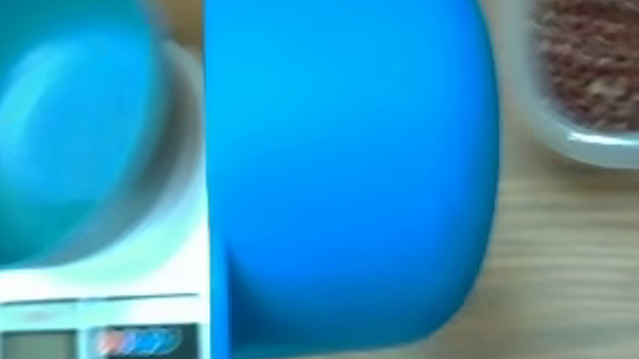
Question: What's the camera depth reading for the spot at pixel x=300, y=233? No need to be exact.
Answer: It's about 10 cm away.

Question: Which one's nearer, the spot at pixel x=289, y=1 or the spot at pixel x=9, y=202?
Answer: Pretty sure it's the spot at pixel x=289, y=1.

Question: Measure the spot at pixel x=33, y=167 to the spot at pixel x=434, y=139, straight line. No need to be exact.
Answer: It comes to 34 cm.

